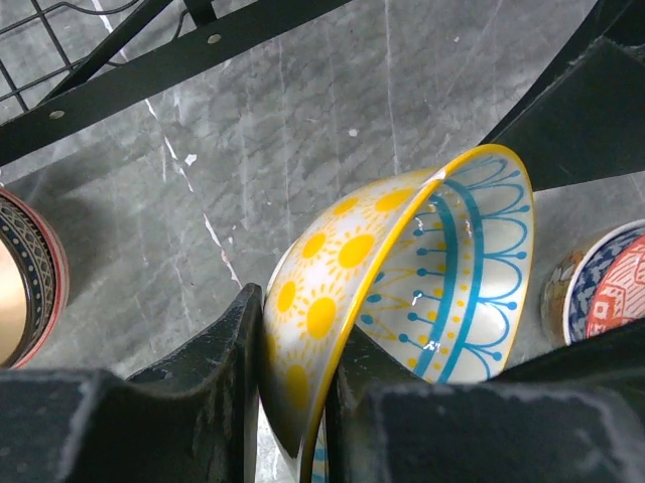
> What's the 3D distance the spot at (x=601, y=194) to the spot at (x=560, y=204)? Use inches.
roughly 1.2 in
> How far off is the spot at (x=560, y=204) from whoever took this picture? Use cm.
roughly 31.4 cm
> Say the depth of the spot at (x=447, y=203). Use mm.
roughly 152 mm
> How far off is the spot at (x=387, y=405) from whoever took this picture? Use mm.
roughly 33 mm
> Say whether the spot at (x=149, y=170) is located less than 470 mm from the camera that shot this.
yes
